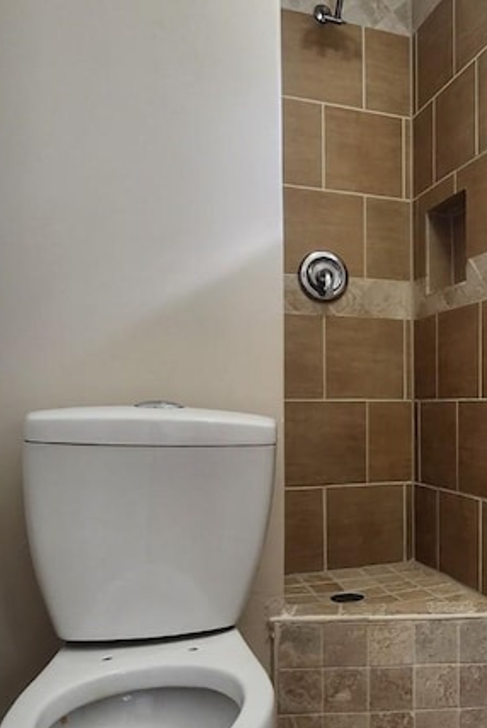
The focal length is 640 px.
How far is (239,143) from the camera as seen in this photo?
1509 millimetres

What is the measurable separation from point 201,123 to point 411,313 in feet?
3.81

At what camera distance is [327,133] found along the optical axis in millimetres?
2304

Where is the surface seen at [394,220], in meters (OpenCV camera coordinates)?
(0.57, -0.53, 2.36)

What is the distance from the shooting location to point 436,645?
1384 millimetres

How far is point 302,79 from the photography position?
2.28 m

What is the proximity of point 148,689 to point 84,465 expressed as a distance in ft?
1.28

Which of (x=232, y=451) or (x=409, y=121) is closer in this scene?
(x=232, y=451)

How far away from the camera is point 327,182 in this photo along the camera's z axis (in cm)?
230

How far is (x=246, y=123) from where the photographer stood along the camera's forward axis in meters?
1.51

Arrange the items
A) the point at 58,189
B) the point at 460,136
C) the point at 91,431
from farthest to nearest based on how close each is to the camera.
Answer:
1. the point at 460,136
2. the point at 58,189
3. the point at 91,431

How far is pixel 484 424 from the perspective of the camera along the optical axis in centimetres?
186

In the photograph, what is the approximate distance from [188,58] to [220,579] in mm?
1109

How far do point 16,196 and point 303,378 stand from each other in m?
1.12

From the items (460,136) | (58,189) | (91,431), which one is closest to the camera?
(91,431)

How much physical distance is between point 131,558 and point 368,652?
0.61 m

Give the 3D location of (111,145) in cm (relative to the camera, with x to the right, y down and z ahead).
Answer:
(-26, -45, 146)

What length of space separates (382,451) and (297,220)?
2.86 feet

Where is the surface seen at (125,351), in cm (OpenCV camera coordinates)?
(-23, -2, 144)

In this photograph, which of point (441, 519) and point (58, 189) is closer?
point (58, 189)

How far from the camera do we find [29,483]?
1.19 m

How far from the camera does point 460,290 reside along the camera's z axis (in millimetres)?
2029

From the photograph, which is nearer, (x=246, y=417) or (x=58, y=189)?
(x=246, y=417)
